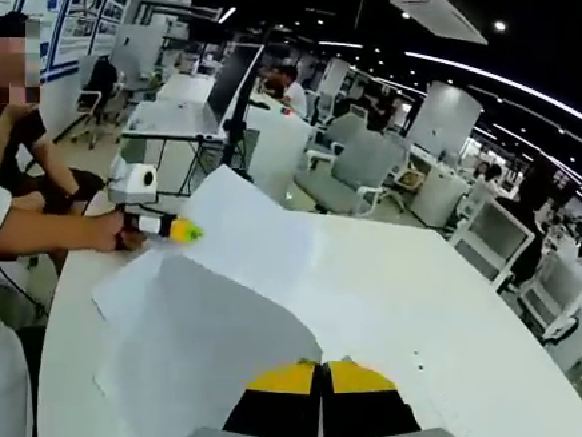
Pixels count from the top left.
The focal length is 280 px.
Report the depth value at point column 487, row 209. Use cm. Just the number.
151
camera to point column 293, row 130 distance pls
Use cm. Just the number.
210
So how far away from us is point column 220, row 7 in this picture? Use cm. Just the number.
353
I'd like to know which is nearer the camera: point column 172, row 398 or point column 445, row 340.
point column 172, row 398
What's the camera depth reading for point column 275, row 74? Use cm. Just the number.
354
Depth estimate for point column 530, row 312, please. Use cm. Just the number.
155
